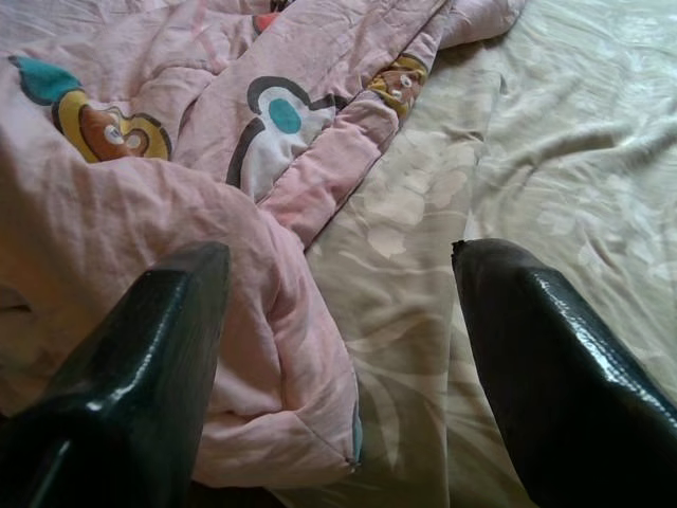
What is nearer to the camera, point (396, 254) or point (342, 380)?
point (342, 380)

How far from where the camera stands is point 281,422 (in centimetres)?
21.6

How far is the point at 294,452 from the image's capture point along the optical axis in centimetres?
22.0

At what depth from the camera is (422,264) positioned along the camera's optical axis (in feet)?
0.973

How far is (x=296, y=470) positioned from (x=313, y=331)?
0.240ft

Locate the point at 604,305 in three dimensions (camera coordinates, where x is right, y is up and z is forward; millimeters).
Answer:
(198, -41, 311)

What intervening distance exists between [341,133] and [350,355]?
0.545ft

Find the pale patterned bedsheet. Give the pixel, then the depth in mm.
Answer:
(550, 169), 386 mm

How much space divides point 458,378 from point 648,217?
0.837 ft

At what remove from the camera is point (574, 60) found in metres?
0.504

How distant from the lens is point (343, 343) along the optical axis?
0.257 metres

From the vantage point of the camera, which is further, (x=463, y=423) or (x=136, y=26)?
(x=136, y=26)

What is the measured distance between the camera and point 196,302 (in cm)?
7.3

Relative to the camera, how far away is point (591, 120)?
1.442 feet

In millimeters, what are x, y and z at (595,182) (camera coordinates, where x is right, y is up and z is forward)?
(238, 62, 387)

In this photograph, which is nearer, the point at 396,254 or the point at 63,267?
the point at 63,267

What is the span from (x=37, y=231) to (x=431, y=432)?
23.3 cm

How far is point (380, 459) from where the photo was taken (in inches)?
10.06
